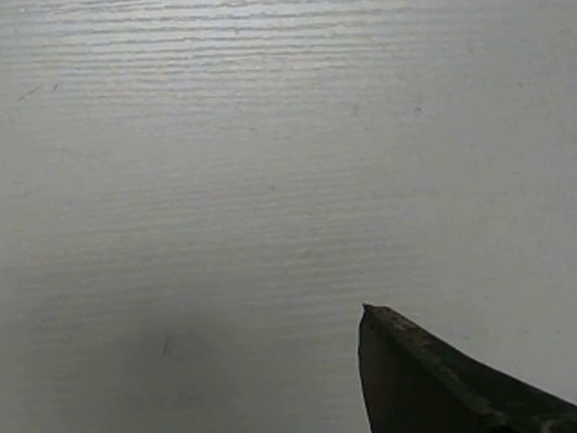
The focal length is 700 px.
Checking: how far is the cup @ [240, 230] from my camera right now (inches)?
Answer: Not in frame
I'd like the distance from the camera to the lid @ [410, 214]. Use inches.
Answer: Not in this picture
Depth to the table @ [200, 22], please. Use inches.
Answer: 10.7 in
